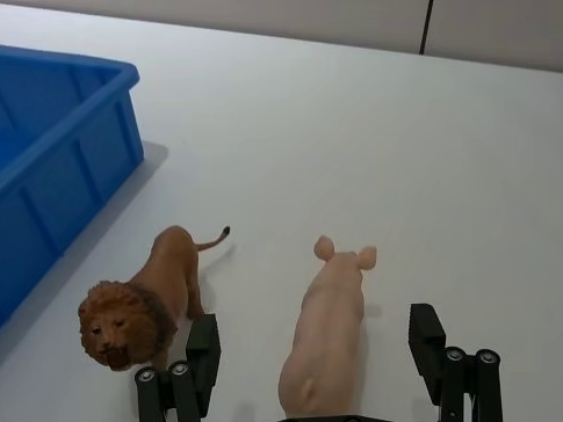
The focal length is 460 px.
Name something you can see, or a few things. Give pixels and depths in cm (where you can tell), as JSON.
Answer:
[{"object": "lion", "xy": [146, 298], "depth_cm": 18.5}, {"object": "pig", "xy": [326, 322]}]

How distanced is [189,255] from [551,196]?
9.84 inches

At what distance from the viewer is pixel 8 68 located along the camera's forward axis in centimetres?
33.7

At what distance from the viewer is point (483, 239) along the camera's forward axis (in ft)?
0.93

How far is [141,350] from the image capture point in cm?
17.7

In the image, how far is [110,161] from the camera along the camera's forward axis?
313 mm

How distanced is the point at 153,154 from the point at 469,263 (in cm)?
24.3

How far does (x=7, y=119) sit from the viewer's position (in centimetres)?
37.1

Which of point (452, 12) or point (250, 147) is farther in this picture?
point (452, 12)

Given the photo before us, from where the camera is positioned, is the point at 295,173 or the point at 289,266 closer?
the point at 289,266

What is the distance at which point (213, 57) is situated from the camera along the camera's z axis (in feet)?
1.59

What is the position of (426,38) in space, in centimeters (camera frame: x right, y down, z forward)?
(15.4, -18.3, 47.6)

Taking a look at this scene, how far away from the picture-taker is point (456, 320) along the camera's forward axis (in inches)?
9.52

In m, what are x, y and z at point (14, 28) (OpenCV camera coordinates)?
(-0.314, -0.216, 0.546)

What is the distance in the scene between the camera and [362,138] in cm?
36.8

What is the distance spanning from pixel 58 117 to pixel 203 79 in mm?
146

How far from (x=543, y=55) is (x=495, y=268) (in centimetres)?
30.0

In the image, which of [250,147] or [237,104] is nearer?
[250,147]
